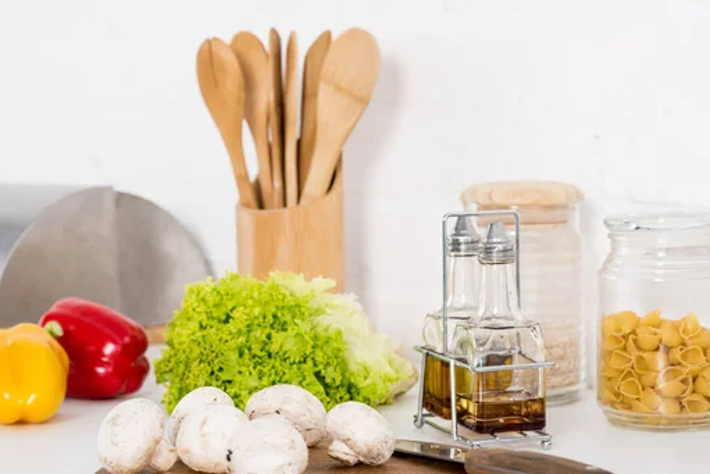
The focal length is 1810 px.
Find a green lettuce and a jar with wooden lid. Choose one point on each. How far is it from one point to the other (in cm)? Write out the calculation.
Green lettuce: pixel (277, 342), depth ≈ 150.4 cm
Jar with wooden lid: pixel (548, 270), depth ≈ 160.4 cm
Difference across the image ≈ 24.6 cm
Depth difference = 160.4 - 150.4 = 10.0 cm
Straight-line distance = sqrt(difference across the image^2 + depth difference^2) = sqrt(24.6^2 + 10.0^2) = 26.6 cm
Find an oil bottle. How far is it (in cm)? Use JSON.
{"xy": [499, 348], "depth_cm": 142.4}
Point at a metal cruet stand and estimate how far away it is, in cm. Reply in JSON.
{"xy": [473, 369], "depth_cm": 139.9}
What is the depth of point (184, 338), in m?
1.53
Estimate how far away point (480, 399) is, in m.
1.42
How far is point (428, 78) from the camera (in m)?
1.78
